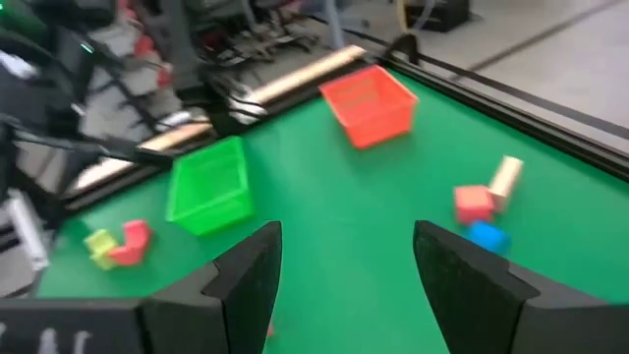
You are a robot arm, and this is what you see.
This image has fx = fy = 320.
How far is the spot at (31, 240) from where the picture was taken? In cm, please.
The spot at (31, 240) sits about 50.5 cm away.
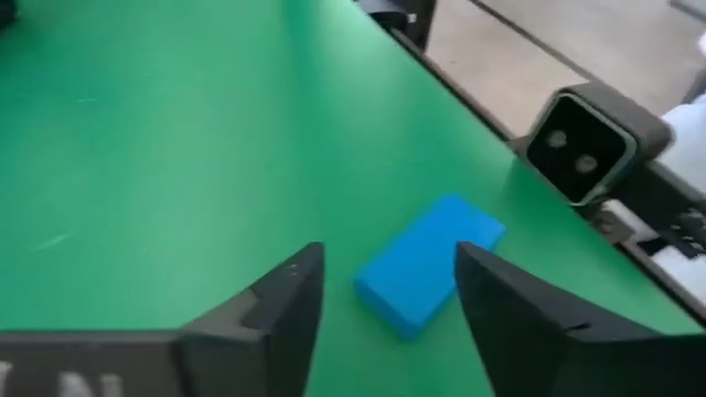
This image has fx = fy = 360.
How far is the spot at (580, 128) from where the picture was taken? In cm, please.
The spot at (580, 128) sits about 15.3 cm away.
